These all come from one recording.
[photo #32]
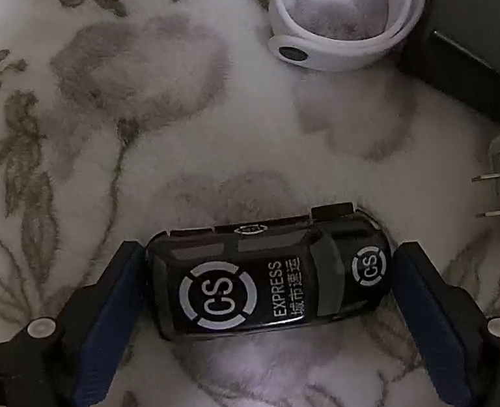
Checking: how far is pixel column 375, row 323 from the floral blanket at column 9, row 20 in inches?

7.2 in

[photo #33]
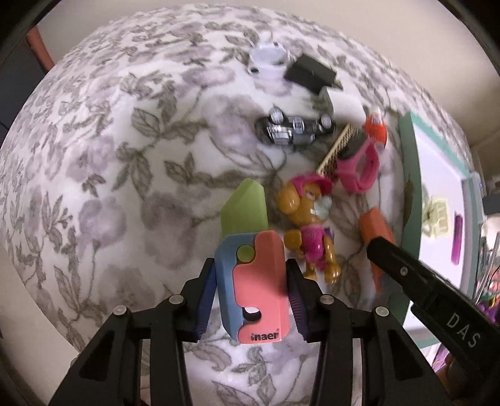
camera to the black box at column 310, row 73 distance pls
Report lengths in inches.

6.4 in

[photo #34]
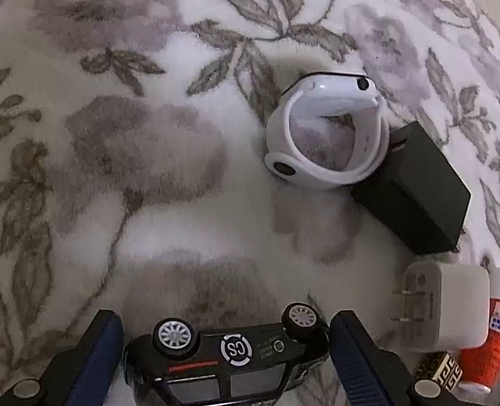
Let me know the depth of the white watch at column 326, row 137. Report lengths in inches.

6.7 in

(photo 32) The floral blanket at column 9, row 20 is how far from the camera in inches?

5.2 in

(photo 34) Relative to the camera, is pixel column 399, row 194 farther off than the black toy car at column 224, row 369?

yes

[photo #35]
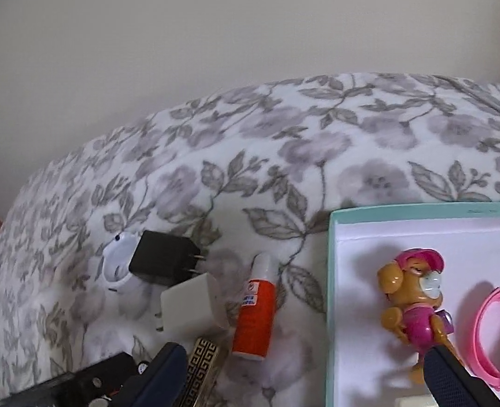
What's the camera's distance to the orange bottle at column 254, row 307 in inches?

6.9 in

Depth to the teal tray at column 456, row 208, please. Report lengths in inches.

6.3 in

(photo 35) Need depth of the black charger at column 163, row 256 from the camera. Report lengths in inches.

8.9 in

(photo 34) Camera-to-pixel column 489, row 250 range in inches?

7.8 in

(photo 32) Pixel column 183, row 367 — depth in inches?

4.8 in

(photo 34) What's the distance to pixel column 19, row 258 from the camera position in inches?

4.4 in

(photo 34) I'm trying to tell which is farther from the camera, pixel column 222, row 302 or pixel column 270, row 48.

pixel column 270, row 48

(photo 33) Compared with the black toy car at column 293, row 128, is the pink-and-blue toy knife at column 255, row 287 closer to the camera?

yes

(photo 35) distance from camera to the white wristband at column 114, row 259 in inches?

10.4 in

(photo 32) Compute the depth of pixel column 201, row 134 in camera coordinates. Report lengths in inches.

5.1 in

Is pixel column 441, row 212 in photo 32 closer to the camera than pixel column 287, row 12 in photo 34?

yes

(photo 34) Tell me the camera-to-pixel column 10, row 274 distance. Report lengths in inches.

4.3 in

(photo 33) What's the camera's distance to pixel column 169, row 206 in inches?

5.8 in

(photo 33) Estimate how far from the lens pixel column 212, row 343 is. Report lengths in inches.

5.0 in

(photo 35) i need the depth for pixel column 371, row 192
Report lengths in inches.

8.8 in

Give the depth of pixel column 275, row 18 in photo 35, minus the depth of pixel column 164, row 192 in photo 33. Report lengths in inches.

7.4 in

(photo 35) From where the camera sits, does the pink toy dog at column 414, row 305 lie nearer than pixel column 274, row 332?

yes

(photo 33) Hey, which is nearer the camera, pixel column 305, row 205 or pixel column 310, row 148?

pixel column 305, row 205

